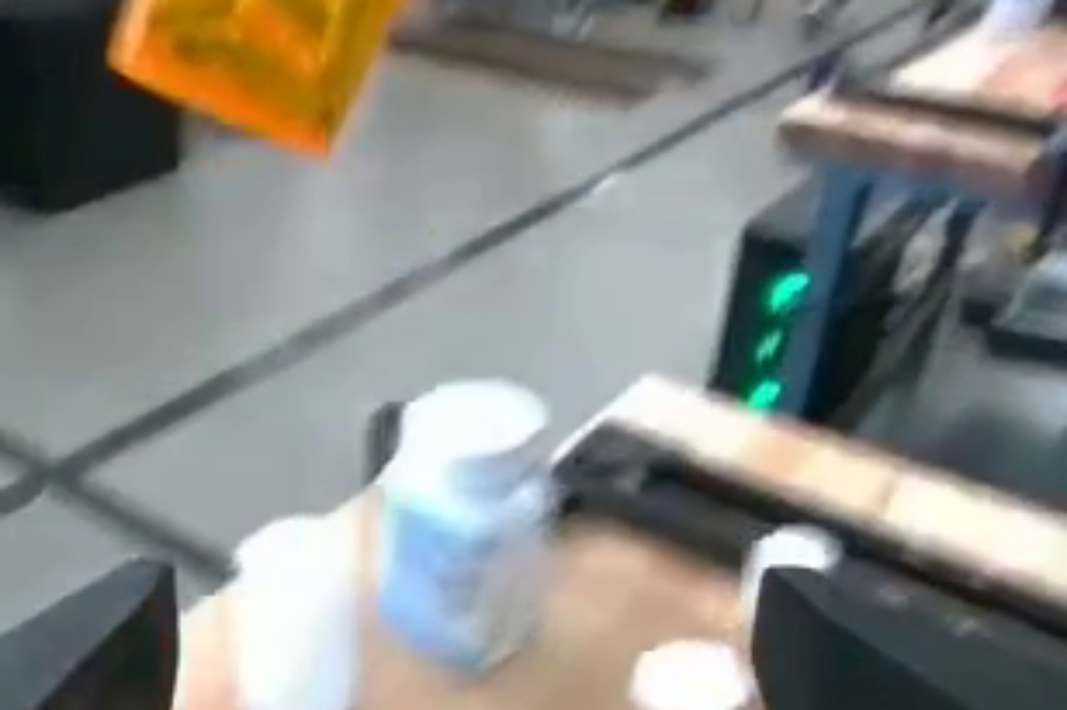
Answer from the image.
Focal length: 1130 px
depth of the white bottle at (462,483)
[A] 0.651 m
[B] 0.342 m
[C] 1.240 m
[B]

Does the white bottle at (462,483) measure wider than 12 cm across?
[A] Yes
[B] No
[B]

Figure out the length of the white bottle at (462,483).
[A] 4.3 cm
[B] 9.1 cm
[B]

